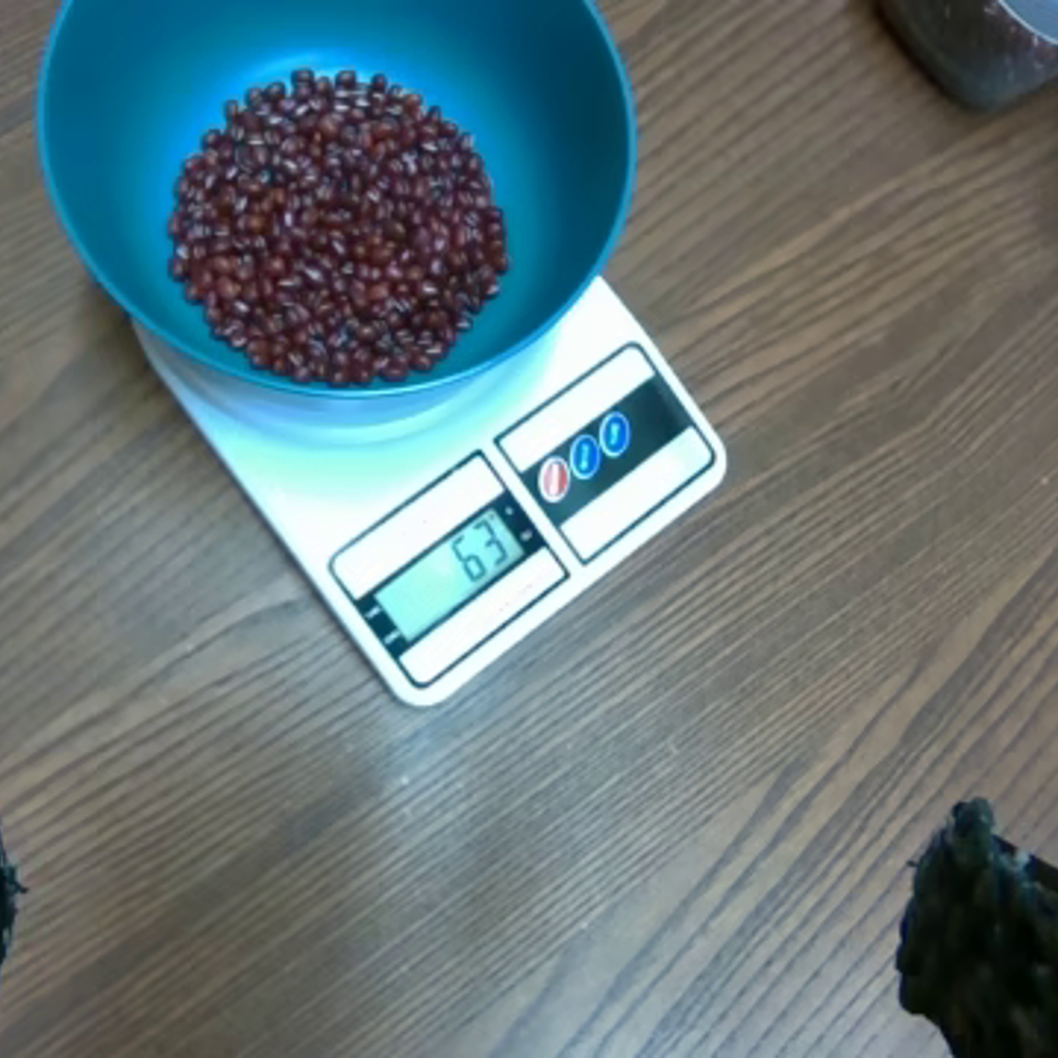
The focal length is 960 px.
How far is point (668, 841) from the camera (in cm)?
33.9
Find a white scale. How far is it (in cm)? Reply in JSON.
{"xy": [504, 530], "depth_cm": 33.4}
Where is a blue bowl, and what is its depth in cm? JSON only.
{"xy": [333, 177], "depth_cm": 31.8}
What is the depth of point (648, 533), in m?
0.346
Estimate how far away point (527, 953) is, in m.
0.325
